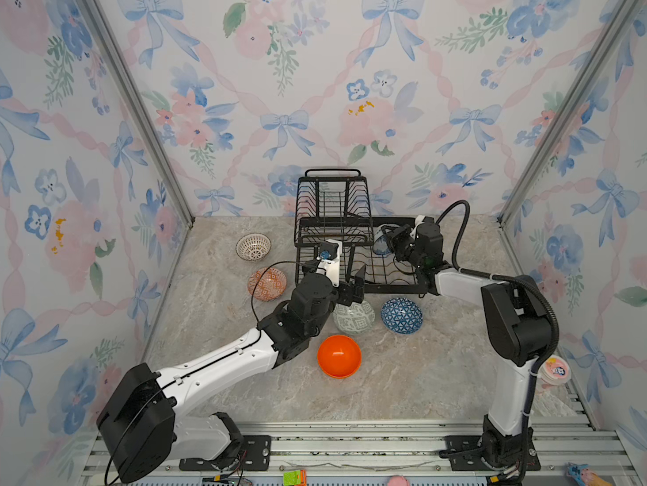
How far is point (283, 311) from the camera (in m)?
0.622
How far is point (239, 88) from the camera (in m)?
0.902
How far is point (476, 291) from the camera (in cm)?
62.6
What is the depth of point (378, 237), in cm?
97.0
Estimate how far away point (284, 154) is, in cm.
105.5
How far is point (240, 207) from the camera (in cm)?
123.4
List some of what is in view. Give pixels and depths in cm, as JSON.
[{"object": "blue floral bowl", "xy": [381, 242], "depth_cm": 97.4}, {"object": "red patterned bowl", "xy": [266, 283], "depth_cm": 103.2}, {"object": "black wire dish rack", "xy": [335, 206], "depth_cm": 98.6}, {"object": "orange plastic bowl", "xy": [339, 356], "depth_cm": 87.0}, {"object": "green patterned bowl", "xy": [357, 318], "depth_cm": 96.0}, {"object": "white lattice bowl", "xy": [254, 246], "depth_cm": 111.6}]
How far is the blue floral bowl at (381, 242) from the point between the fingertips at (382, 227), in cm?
4.6
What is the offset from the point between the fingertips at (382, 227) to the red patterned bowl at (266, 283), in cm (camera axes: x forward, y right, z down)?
4.8, -35.5, 17.2
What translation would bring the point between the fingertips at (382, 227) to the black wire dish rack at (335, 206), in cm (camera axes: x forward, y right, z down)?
0.2, -14.2, -6.5
